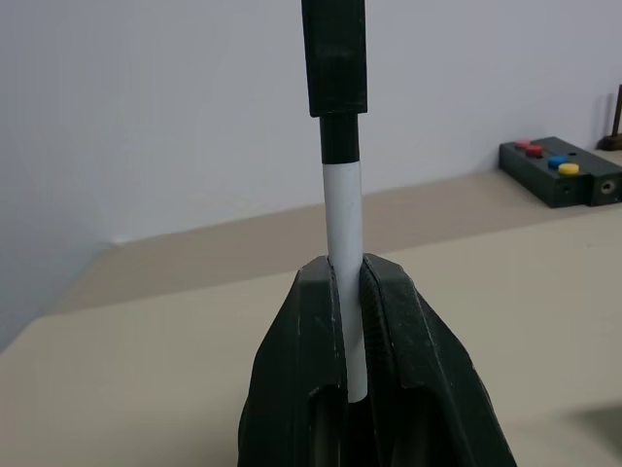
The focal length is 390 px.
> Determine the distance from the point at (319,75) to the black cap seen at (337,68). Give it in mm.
4 mm
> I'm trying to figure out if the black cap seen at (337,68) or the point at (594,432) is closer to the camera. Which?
The black cap seen at (337,68)
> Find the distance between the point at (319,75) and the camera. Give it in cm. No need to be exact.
8 cm
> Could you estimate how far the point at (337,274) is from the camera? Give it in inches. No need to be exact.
4 in
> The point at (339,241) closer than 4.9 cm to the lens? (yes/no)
No
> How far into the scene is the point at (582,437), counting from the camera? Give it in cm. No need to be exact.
21 cm
